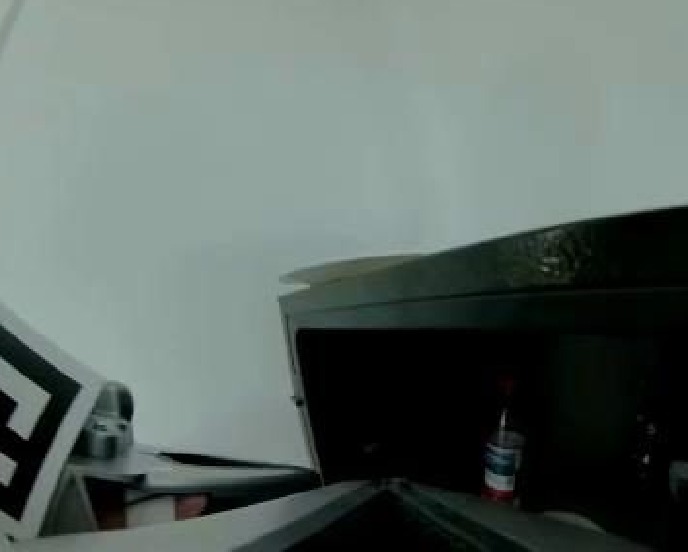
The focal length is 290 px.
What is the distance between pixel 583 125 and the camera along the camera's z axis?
1.178 feet

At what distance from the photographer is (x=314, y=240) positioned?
0.639 m

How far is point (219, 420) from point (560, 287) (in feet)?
1.896

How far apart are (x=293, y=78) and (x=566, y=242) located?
30.41 inches

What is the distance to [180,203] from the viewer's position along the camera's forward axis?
526mm

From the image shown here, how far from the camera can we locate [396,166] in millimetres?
714

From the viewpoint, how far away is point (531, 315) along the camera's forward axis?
3.29 inches

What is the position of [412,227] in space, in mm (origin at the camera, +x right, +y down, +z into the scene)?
(154, -115, 674)

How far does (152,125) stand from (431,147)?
558 millimetres

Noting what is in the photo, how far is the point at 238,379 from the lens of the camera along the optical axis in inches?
20.63

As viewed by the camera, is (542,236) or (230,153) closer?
(542,236)

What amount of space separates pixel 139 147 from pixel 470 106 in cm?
62.6

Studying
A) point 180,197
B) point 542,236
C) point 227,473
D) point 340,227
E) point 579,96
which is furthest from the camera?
point 340,227

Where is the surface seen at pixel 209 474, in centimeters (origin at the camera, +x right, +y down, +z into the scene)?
(-6.2, 8.2, 10.6)

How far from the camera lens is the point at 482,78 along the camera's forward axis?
19.98 inches

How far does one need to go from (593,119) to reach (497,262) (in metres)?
0.473

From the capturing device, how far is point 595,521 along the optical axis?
0.743ft

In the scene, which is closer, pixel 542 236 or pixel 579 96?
pixel 542 236

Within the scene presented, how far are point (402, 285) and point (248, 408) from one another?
19.80 inches

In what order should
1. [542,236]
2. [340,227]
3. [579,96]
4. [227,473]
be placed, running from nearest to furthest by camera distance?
[542,236] → [227,473] → [579,96] → [340,227]

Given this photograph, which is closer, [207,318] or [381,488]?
[381,488]

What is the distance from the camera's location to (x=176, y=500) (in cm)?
8.9

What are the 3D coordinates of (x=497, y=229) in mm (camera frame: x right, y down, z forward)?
(276, -94, 498)
